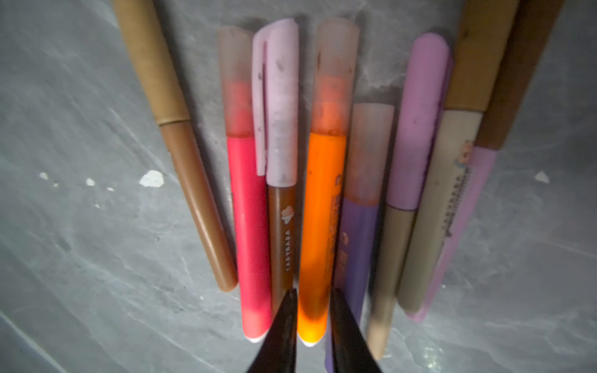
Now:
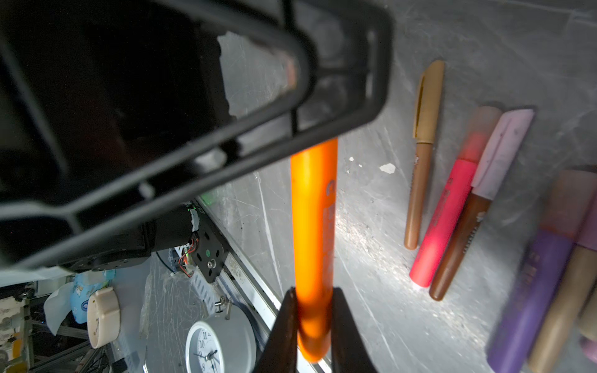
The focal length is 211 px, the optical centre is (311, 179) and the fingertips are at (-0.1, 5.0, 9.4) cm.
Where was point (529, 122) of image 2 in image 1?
[296, 42]
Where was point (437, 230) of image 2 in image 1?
[245, 256]
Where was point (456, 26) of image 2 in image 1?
out of view
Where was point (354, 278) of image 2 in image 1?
[191, 349]
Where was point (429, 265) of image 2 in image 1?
[255, 306]
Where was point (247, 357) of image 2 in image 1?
out of view
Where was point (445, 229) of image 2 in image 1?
[254, 251]
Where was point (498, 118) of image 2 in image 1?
[251, 46]
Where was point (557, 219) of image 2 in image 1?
[357, 183]
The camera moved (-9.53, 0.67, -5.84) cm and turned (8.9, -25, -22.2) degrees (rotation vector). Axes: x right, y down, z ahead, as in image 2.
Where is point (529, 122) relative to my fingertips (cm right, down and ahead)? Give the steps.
Same point in image 1: (296, 42)
Lens distortion: small
Without the rotation = (296, 42) rotated by (-8.9, 25, 22.2) degrees = (437, 94)
Disparity in x = 437 - 529 = -92 px
Pixels from centre = 437 - 311 = 126 px
Depth = (focal length × move right - pixels from centre × move ahead) / disparity = (211 × (-9.53) - 126 × (-5.84)) / (-92) = (-2010.83 - (-735.84)) / (-92) = -1274.99 / (-92) = 13.9 cm
Right of the camera = (x - centre x) × depth / focal length = (529 - 311) × 13.9 / 211 = 14.4 cm
Down from the camera = (y - centre y) × depth / focal length = (122 - 179) × 13.9 / 211 = -3.8 cm
Offset = (right, down, depth) - fingertips = (14.4, -3.8, 13.9) - (-0.1, 5.0, 9.4) = (14.5, -8.8, 4.5) cm
Between the fingers? no
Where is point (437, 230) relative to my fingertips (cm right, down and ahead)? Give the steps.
Same point in image 1: (245, 256)
Lens distortion: small
Without the rotation = (245, 256) rotated by (-8.9, 25, 22.2) degrees = (306, 275)
Disparity in x = 306 - 437 = -131 px
Pixels from centre = 306 - 311 = -5 px
Depth = (focal length × move right - pixels from centre × move ahead) / disparity = (211 × (-9.53) - (-5) × (-5.84)) / (-131) = (-2010.83 - 29.2) / (-131) = -2040.03 / (-131) = 15.6 cm
Right of the camera ≈ 9.3 cm
Down from the camera ≈ 3.6 cm
Offset = (right, down, depth) - fingertips = (9.3, 3.6, 15.6) - (-0.1, 5.0, 9.4) = (9.4, -1.4, 6.2) cm
Between the fingers? no
